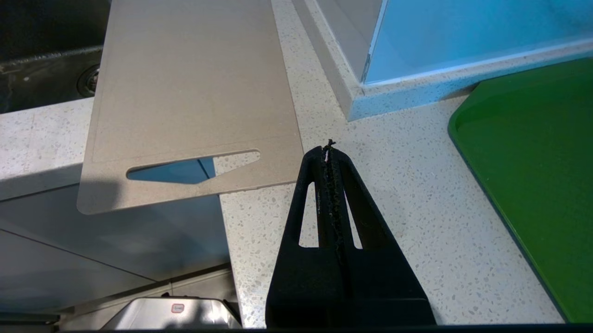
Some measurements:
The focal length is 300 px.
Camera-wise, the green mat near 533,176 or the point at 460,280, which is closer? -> The nearer one is the point at 460,280.
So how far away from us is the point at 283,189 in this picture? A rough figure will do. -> I'd estimate 331 mm.
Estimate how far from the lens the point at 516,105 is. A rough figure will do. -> The point at 516,105 sits about 388 mm away.
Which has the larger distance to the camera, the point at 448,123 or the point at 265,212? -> The point at 448,123 is further.
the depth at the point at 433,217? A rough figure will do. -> It's roughly 318 mm from the lens.
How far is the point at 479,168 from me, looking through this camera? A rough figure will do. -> The point at 479,168 sits about 350 mm away.
